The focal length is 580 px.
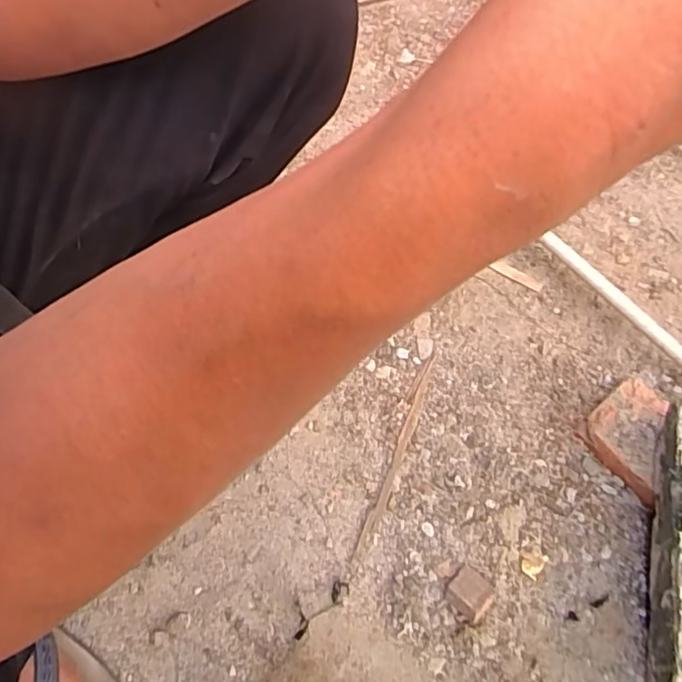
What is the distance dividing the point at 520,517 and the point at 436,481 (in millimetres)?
80

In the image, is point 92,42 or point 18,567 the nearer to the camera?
point 18,567

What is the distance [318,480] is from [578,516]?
0.238m

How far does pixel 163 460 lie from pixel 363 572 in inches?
15.95

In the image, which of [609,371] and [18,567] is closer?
[18,567]

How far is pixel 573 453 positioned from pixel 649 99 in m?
0.514

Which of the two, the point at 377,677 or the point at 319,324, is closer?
the point at 319,324

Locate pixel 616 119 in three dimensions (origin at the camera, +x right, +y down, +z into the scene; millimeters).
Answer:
(47, -37, 98)

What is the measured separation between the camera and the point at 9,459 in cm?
14.8

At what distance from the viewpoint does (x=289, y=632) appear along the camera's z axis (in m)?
0.477

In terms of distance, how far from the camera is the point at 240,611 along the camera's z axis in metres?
0.494

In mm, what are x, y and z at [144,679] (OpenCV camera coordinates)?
(-160, 277, 486)

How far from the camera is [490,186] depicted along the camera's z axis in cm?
10.2

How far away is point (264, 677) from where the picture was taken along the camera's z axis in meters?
0.466

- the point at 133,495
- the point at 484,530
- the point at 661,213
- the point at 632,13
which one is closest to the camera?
the point at 632,13

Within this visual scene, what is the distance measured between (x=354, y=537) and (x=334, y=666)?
10.1 centimetres

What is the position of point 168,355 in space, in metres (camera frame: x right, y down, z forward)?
(-0.040, 0.003, 0.135)

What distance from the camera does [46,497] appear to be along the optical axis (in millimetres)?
147

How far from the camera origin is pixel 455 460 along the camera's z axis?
559mm

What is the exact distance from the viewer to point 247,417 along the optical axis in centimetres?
14.6

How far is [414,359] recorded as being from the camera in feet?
2.008

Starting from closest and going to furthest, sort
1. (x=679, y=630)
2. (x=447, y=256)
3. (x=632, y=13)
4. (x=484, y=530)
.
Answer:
(x=632, y=13), (x=447, y=256), (x=679, y=630), (x=484, y=530)

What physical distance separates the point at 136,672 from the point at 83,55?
470 mm
